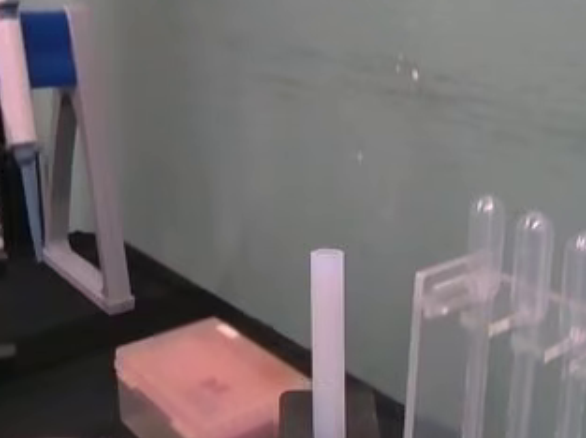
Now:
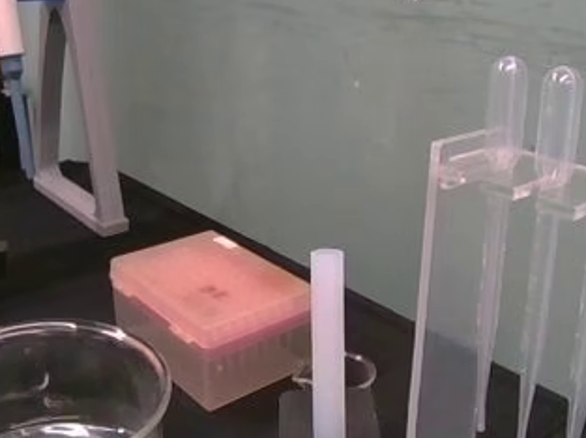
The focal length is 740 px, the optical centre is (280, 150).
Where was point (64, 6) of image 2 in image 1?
[75, 93]
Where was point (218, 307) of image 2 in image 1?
[218, 403]
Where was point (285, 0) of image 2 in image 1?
[290, 74]
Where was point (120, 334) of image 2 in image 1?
out of view
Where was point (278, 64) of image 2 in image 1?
[283, 134]
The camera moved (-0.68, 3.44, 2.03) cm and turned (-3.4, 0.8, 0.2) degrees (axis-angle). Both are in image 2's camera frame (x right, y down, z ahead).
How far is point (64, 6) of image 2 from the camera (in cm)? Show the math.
In image 1: (75, 93)
Lens distortion: small
Corrected for the turn = (75, 93) rotated by (3.4, -0.8, -0.2) degrees = (62, 49)
Shift in y = 49 - 6 = 43 px
Pixels from centre = 49 - 150 = -101 px
Depth = (focal length * move down - pixels from centre * move ahead) / shift = (740 * 3.44 - (-101) * 2.03) / 43 = (2545.6 - (-205.03)) / 43 = 2750.63 / 43 = 64.0 cm
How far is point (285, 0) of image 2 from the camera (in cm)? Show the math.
In image 1: (290, 74)
Lens distortion: small
Corrected for the turn = (290, 74) rotated by (3.4, -0.8, -0.2) degrees = (279, 29)
Shift in y = 29 - 0 = 29 px
Pixels from centre = 29 - 150 = -121 px
Depth = (focal length * move down - pixels from centre * move ahead) / shift = (740 * 3.44 - (-121) * 2.03) / 29 = (2545.6 - (-245.63)) / 29 = 2791.23 / 29 = 96.2 cm
